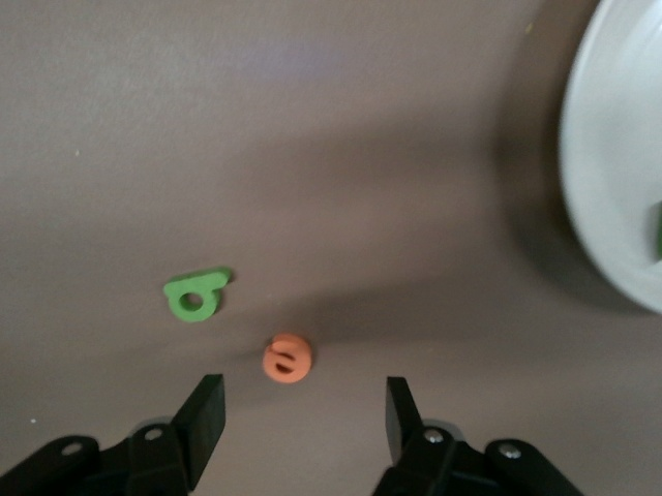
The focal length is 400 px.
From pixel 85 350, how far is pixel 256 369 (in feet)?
0.306

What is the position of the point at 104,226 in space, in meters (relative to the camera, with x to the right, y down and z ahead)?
(-0.112, -0.011, 0.195)

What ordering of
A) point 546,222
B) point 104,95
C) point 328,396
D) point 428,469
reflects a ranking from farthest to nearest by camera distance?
point 328,396
point 546,222
point 104,95
point 428,469

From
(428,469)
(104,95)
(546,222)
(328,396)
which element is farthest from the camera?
(328,396)

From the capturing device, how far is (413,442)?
4.31 inches

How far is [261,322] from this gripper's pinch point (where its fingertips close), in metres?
0.061

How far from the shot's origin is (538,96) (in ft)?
0.588

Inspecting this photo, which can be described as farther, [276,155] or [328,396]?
[328,396]

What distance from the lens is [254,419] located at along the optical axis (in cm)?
23.5

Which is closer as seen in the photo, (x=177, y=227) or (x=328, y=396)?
(x=177, y=227)

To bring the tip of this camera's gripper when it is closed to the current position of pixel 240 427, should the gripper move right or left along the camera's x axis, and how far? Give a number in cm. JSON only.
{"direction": "left", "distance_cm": 4.5}

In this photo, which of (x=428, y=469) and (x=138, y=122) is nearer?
(x=428, y=469)

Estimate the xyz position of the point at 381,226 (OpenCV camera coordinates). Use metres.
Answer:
(0.023, -0.011, 0.198)

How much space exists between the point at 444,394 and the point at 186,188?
0.593ft

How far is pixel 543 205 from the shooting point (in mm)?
196

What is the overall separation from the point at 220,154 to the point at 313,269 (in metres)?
0.071

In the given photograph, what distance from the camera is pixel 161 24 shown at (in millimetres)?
167

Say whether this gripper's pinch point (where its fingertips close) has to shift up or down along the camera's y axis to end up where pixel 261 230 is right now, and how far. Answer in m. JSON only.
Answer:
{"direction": "up", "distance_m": 0.069}

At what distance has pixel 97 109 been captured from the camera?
6.99 inches

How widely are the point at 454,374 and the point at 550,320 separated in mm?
60

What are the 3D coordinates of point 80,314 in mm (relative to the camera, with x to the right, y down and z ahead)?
(-134, 34, 210)

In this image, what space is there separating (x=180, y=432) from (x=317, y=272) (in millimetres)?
104

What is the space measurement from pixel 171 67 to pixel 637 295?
0.238m

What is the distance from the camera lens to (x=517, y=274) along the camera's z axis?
20.8 cm

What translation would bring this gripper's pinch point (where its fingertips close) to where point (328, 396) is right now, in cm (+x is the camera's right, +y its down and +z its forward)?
(0.8, 2.5, 6.7)

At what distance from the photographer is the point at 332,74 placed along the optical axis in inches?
6.90

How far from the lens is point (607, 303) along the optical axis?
21.5 cm
